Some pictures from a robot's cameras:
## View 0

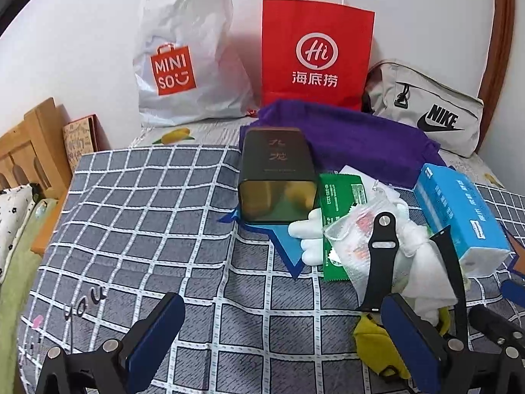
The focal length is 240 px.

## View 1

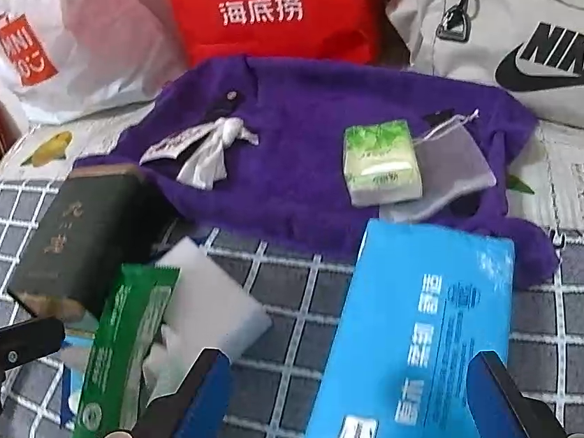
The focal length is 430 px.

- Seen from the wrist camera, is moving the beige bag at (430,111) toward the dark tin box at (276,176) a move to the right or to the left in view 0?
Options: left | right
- left
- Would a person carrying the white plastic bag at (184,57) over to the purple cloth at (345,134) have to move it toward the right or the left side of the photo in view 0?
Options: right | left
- right
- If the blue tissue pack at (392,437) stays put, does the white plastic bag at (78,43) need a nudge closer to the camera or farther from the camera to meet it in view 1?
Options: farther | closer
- closer
